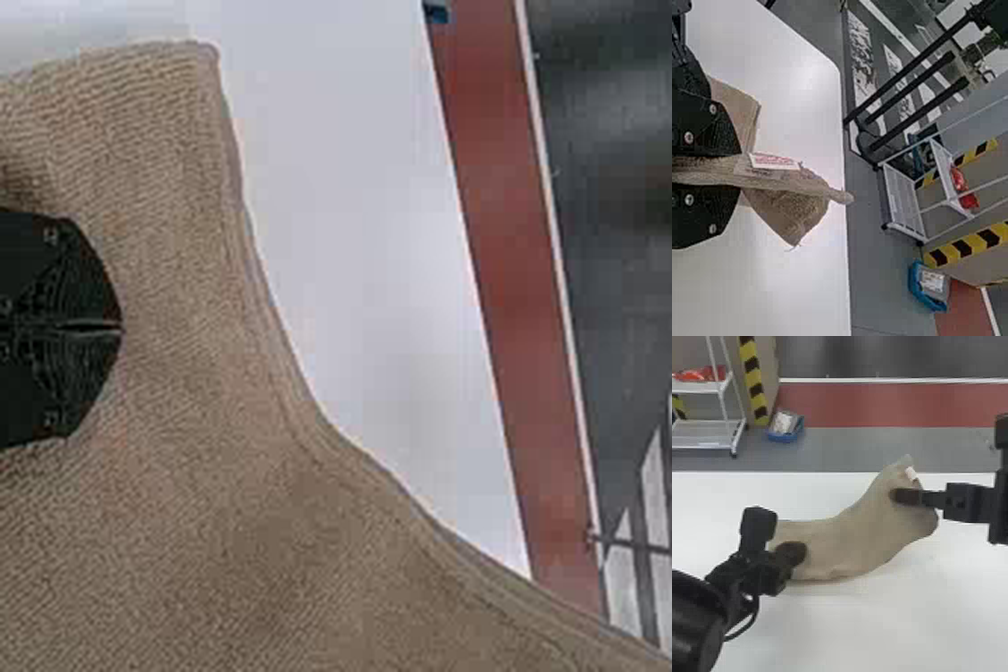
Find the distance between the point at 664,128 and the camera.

4.85m

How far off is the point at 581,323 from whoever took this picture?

3.24m

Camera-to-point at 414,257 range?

0.37m

